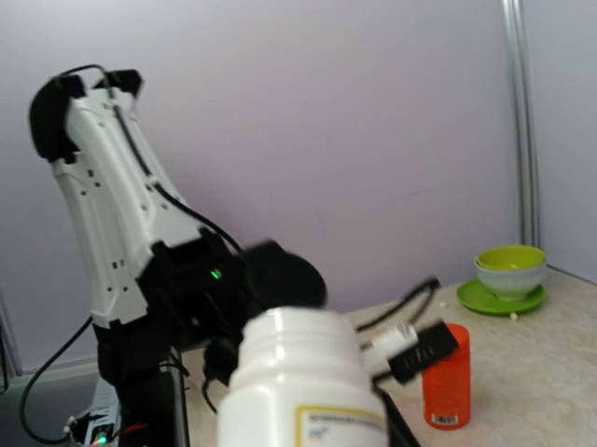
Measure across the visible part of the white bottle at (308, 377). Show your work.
Actual size ≈ 2.6 cm
Edge pixels: (232, 377), (368, 377)
Size in pixels = 368 - 232 = 136 px
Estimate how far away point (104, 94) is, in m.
0.429
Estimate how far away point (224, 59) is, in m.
0.739
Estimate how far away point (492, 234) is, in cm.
93.9
